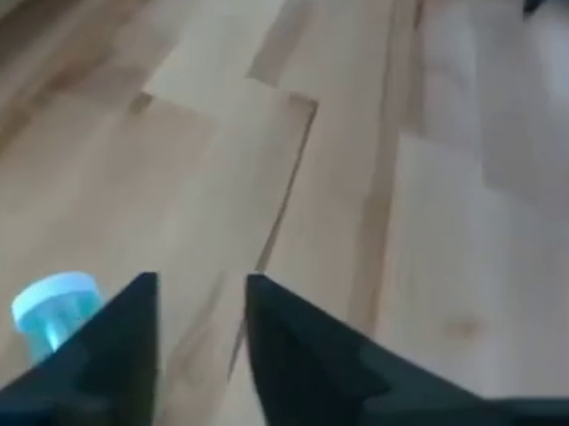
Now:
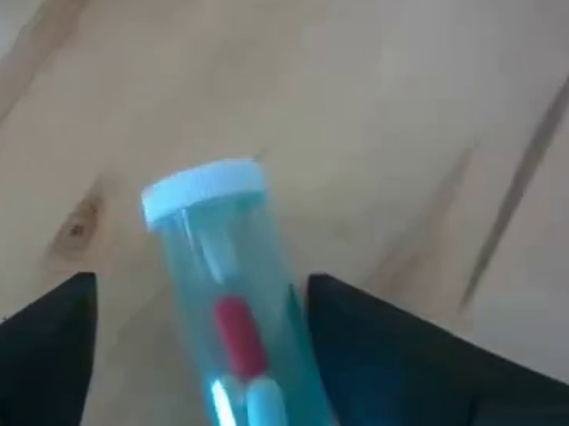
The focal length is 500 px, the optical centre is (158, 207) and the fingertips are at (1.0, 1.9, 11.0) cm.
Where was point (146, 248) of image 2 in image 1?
[8, 350]
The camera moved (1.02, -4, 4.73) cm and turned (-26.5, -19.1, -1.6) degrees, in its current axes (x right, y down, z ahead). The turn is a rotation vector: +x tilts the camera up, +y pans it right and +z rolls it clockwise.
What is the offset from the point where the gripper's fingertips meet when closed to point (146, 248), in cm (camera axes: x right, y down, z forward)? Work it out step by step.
Match in image 1: (8, 350)
Lens distortion: small
With the camera's turn undone = (8, 350) rotated by (26.5, 19.1, 1.6) degrees = (183, 109)
Shift in y = 109 - 248 = -139 px
Pixels from centre = 109 - 207 = -98 px
Depth = (focal length × move down - pixels from centre × move ahead) / shift = (500 × (-4) - (-98) × 4.73) / (-139) = (-2000 - (-463.54)) / (-139) = -1536.46 / (-139) = 11.1 cm
Right of the camera = (x - centre x) × depth / focal length = (146 - 158) × 11.1 / 500 = -0.3 cm
Down from the camera = (y - centre y) × depth / focal length = (248 - 207) × 11.1 / 500 = 0.9 cm
From the fingertips = (right, down, depth) - fingertips = (-0.3, 0.9, 11.1) - (1.0, 1.9, 11.0) = (-1.3, -1.0, 0.1) cm
Is that point where the fingertips would close? yes
